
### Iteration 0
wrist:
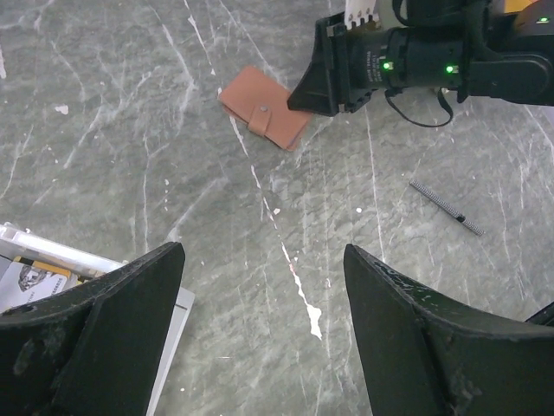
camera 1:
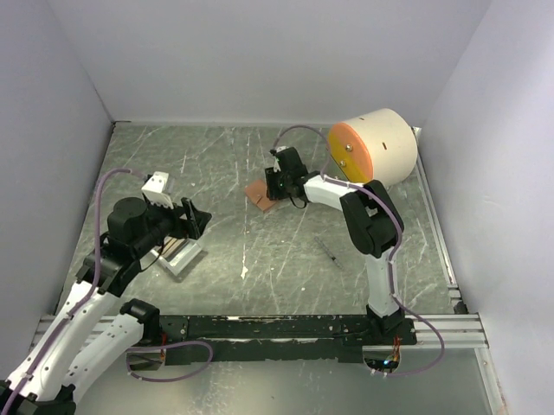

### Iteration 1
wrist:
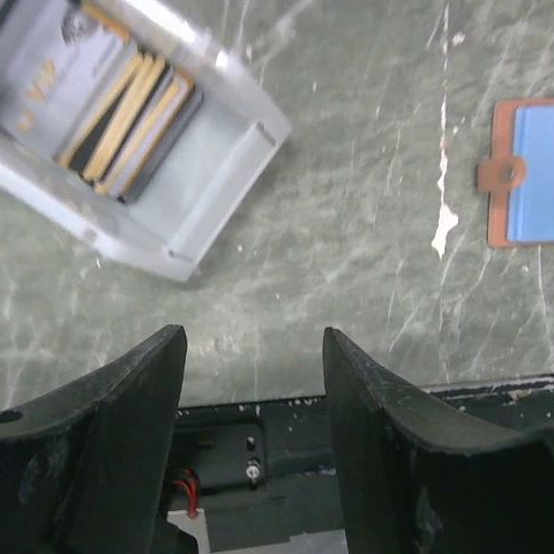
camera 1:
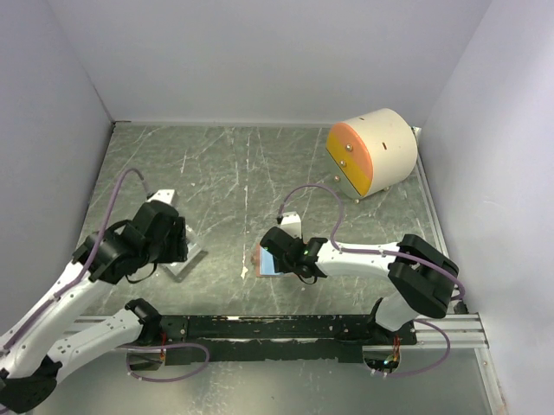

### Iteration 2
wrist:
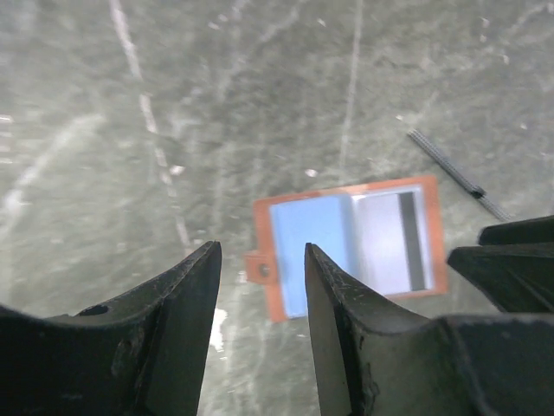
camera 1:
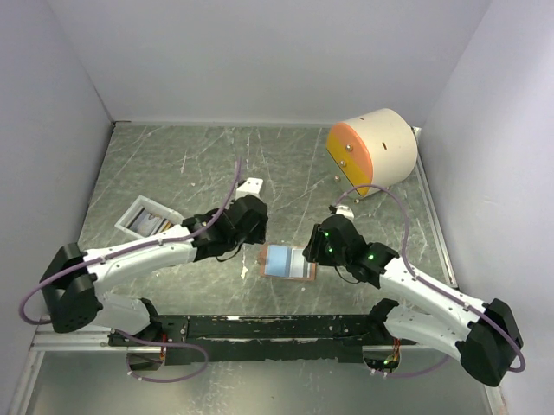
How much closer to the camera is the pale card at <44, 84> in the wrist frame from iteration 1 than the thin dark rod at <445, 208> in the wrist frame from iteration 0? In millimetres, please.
208mm.
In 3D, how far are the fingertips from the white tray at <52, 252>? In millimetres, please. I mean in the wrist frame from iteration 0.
196mm.
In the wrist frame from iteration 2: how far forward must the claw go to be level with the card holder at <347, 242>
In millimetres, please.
83mm.
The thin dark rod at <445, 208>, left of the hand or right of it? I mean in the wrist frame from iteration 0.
Right.
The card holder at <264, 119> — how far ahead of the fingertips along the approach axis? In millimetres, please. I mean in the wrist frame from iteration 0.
273mm.
